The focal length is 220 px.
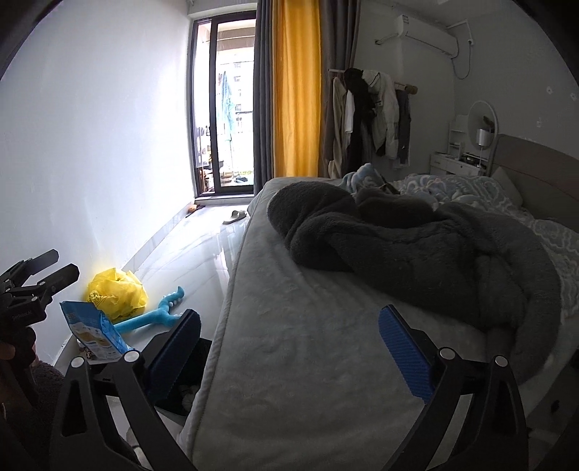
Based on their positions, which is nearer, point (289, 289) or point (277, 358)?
point (277, 358)

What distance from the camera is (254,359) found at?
28.2cm

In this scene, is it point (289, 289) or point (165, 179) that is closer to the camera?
point (289, 289)

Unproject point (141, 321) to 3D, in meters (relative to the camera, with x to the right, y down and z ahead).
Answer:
(-0.668, 0.351, 0.798)

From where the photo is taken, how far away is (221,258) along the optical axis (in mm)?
1366

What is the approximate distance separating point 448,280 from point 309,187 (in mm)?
386

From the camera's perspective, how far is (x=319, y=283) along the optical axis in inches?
18.03

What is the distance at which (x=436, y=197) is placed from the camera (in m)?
0.741

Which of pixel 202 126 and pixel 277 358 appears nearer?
pixel 277 358

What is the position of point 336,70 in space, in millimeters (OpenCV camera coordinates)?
(427, -1582, 1530)

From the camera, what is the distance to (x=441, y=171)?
74.30 inches

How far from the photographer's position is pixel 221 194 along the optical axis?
2.383m

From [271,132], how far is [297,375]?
6.360ft

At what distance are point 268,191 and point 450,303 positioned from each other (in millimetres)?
933

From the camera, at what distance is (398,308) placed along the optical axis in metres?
0.384

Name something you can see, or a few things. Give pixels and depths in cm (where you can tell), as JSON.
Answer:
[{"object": "blue toy", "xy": [156, 317], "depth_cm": 83.8}, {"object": "blue snack bag", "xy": [92, 330]}, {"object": "yellow plastic bag", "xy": [116, 294], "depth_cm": 80.7}, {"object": "bin", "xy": [201, 359]}]

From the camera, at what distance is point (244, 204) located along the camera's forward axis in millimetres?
2264

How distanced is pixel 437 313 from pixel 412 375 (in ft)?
1.275
